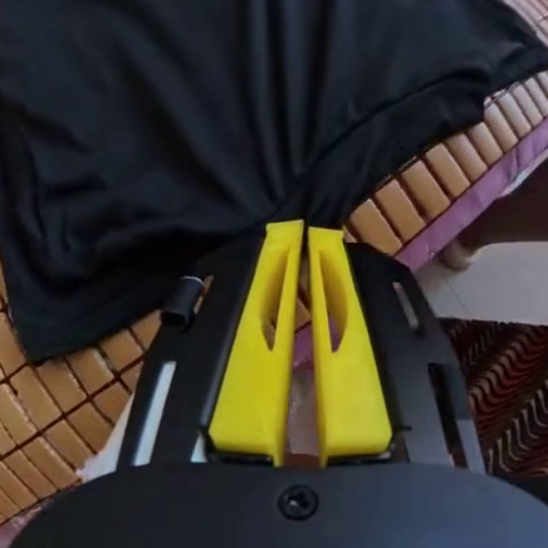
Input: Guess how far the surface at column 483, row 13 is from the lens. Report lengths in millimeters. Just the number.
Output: 233
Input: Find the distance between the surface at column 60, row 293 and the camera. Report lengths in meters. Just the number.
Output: 0.205
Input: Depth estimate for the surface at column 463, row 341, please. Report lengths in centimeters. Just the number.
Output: 51.2
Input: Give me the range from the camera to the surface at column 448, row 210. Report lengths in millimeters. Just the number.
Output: 227
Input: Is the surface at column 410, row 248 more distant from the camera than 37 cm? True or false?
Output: False
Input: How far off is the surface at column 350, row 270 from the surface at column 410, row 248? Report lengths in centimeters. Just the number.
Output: 14.6
